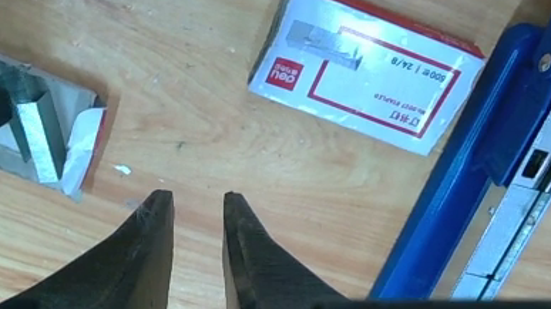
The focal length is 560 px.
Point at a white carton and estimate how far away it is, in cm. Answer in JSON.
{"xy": [343, 60], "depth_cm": 18.0}
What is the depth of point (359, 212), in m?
0.221
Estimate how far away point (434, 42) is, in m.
0.176
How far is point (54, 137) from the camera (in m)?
0.203
